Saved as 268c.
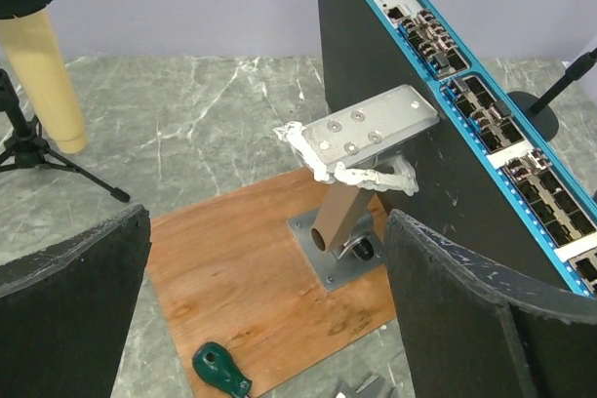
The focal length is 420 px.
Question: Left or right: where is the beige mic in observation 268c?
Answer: Left

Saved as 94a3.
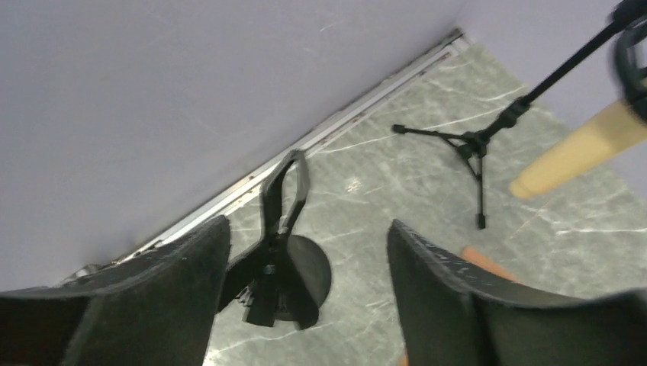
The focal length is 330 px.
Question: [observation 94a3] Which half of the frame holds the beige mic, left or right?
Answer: Right

